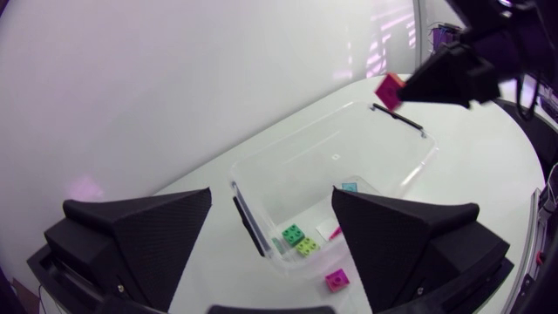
**Question:** Can you tell how far the surface at (194, 270) is from the camera?
**Answer:** 32.5 centimeters

**Question:** Can you tell how far the surface at (247, 78) is from the camera?
**Answer:** 57.4 centimeters

**Question:** Can you tell how far the surface at (254, 272) is from the camera?
**Answer:** 30.8 centimeters

**Question:** Can you tell how far the surface at (193, 25) is from the camera?
**Answer:** 42.2 centimeters

**Question:** Can you tell how far the surface at (286, 24) is from the camera?
**Answer:** 55.8 centimeters

**Question:** Can you tell how far the surface at (297, 17) is from the camera?
**Answer:** 56.4 centimeters

**Question:** What's the depth of the surface at (381, 249) in this frame?
**Answer:** 6.2 centimeters

